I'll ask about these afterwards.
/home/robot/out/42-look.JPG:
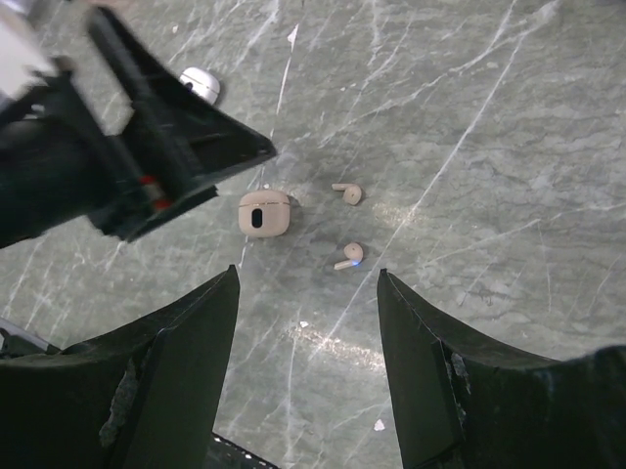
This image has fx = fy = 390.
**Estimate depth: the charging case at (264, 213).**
Around 363mm.

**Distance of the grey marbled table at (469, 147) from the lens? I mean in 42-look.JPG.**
The camera is 316mm from the grey marbled table at (469, 147).

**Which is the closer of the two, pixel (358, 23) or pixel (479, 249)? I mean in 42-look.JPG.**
The nearer one is pixel (479, 249).

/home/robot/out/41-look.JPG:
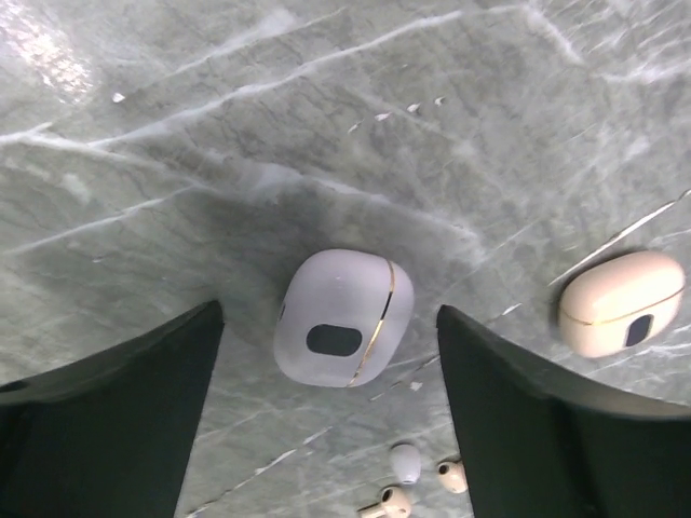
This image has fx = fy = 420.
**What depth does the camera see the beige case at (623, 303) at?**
About 172mm.

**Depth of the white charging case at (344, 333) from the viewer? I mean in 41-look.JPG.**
Maybe 140mm.

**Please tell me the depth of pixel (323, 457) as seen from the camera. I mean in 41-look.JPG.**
Estimated at 209mm.

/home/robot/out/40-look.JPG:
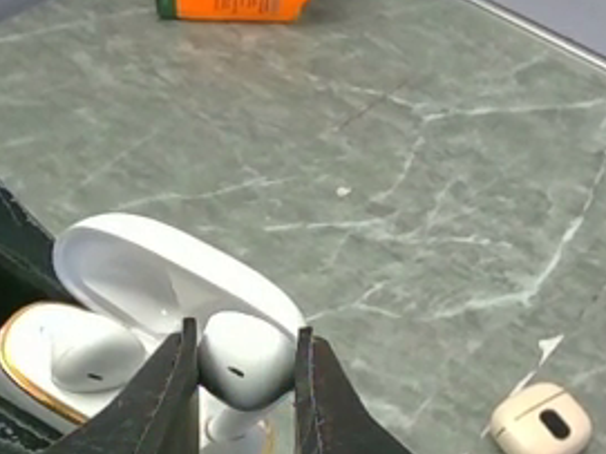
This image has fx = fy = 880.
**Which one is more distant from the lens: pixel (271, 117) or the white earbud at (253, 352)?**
I think pixel (271, 117).

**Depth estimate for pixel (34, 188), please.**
598mm from the camera.

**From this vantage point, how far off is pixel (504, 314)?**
Somewhere near 565mm.

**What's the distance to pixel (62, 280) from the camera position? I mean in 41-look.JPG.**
Estimated at 133mm.

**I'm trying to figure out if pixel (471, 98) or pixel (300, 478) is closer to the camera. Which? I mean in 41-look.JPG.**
Pixel (471, 98) is closest.

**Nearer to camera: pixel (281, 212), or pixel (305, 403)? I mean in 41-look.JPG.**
Pixel (281, 212) is nearer the lens.

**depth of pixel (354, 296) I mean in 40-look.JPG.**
It's roughly 561mm from the lens.

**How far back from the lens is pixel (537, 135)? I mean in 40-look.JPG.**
It's about 694mm away.

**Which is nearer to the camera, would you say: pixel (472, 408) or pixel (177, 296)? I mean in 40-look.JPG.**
That would be pixel (177, 296).

